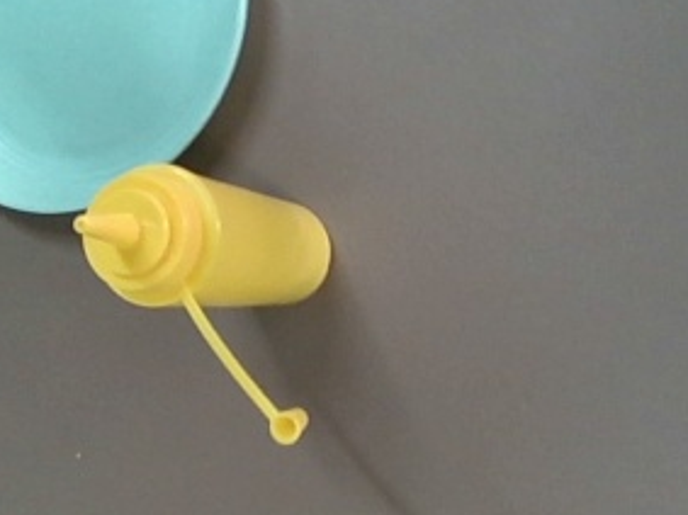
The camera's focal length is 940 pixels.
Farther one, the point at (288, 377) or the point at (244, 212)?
the point at (288, 377)
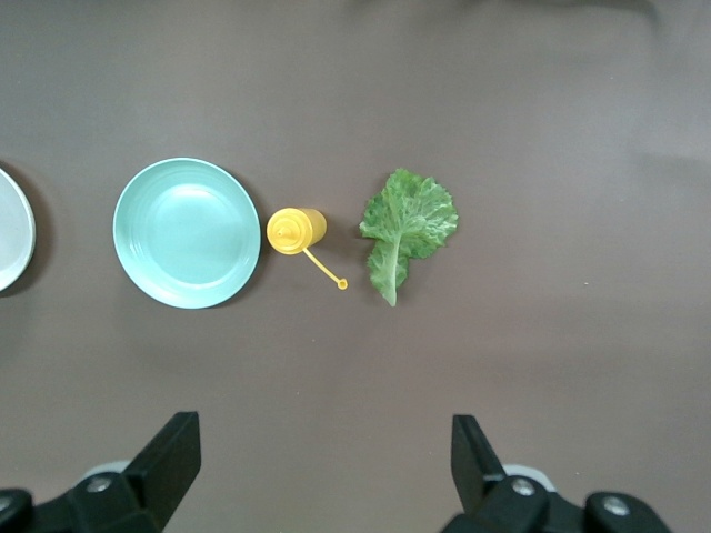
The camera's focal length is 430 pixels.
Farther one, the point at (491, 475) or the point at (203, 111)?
the point at (203, 111)
